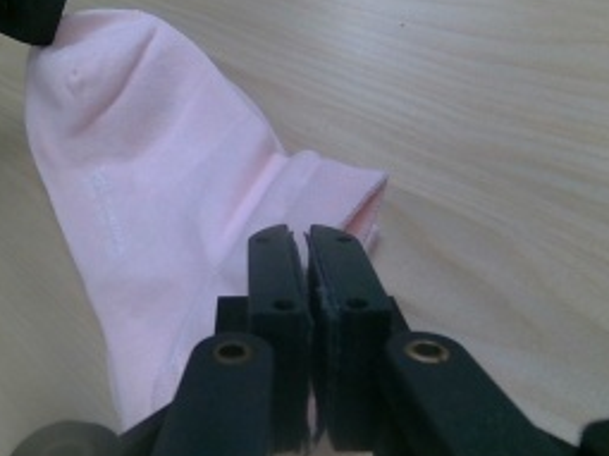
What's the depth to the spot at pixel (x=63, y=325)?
0.177 m
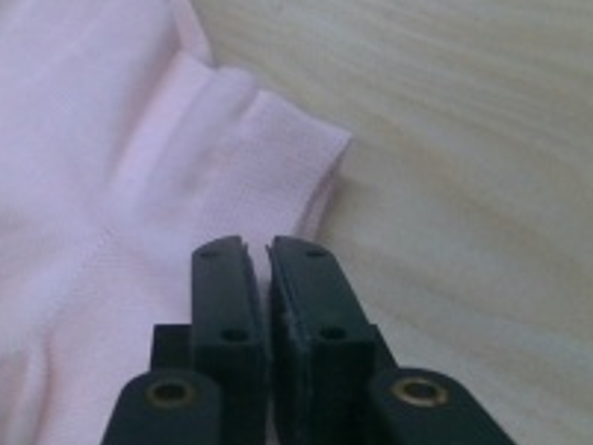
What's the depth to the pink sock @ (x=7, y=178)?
0.143 m
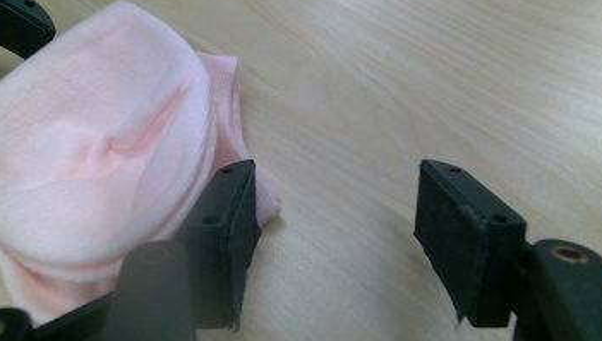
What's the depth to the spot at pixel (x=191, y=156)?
0.087 m
